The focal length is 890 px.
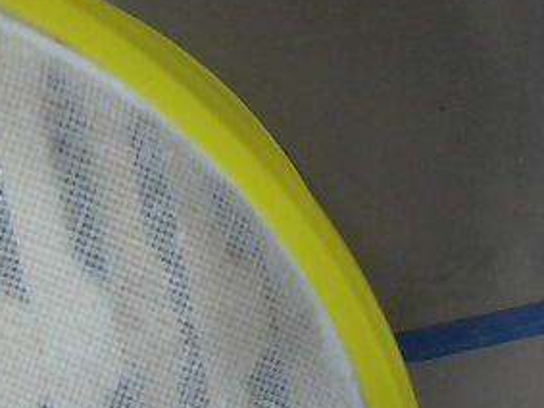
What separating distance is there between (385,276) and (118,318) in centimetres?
10.2

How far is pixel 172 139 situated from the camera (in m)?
0.16

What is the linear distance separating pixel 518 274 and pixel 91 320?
0.13 meters

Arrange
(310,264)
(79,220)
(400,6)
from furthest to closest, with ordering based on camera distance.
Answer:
(400,6), (79,220), (310,264)

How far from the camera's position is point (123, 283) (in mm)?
169

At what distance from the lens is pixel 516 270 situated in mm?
254

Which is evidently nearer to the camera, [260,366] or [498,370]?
[260,366]

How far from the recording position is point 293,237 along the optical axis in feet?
0.44

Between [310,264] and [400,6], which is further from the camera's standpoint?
[400,6]

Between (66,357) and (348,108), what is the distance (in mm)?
108

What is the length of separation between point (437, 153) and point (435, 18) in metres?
0.04

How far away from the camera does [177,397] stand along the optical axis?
0.17 metres

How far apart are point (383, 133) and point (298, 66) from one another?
30 millimetres

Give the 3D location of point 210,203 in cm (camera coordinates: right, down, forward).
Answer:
(-1.1, 0.0, 15.9)

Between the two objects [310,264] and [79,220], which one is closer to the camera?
[310,264]

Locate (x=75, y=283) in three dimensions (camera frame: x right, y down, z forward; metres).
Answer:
(-0.036, 0.015, 0.170)

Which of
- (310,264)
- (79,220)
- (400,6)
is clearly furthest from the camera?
(400,6)

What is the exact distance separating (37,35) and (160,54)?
31mm

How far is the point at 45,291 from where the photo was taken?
0.17 m

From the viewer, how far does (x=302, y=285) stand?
0.521 feet

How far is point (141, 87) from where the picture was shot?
0.422 ft

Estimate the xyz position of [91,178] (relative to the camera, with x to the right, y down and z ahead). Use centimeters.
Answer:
(-3.2, -0.5, 16.3)

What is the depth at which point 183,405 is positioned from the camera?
0.17 m
